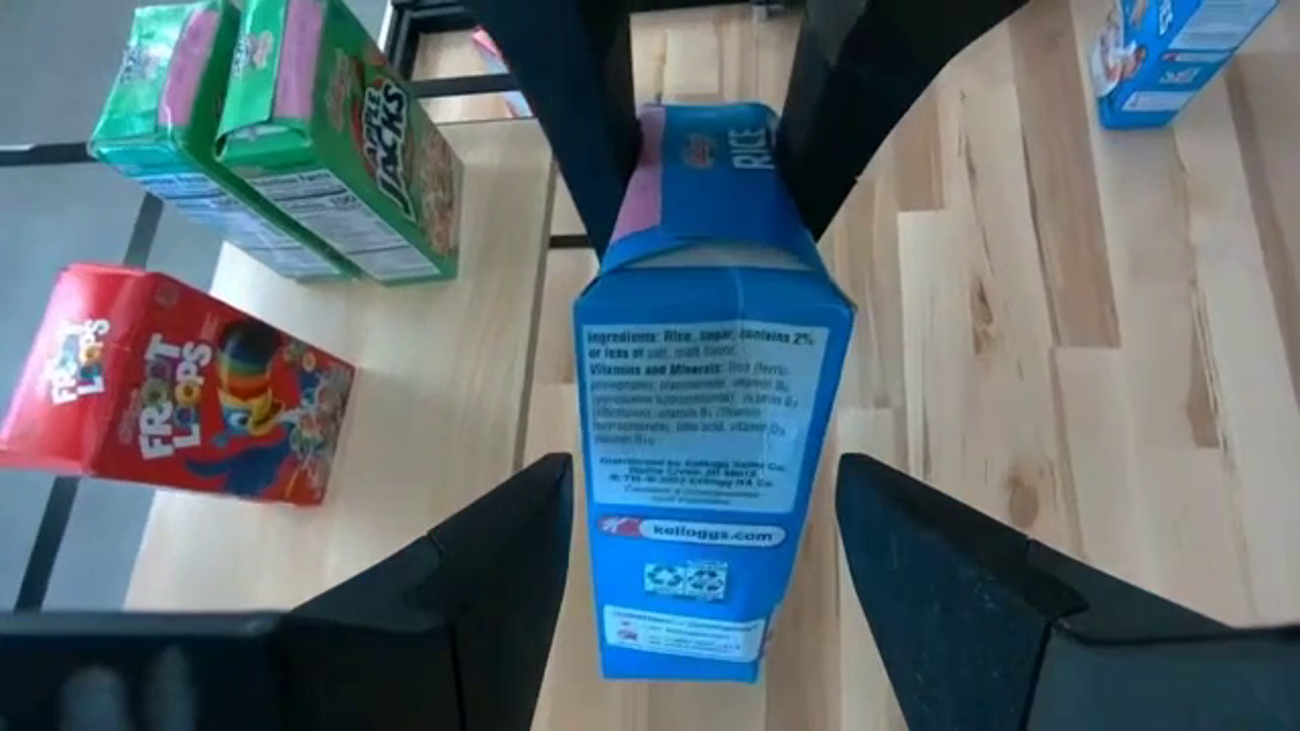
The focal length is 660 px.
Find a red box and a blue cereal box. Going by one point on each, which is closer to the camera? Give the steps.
Red box: pixel (173, 396), depth ≈ 23.9 cm
Blue cereal box: pixel (711, 311), depth ≈ 9.6 cm
Compare the depths: 9.6 < 23.9
Closer: blue cereal box
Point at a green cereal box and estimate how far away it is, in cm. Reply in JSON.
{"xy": [332, 141], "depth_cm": 24.8}
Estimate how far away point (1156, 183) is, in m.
0.442
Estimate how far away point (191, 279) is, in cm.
162.0
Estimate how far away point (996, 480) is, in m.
0.406
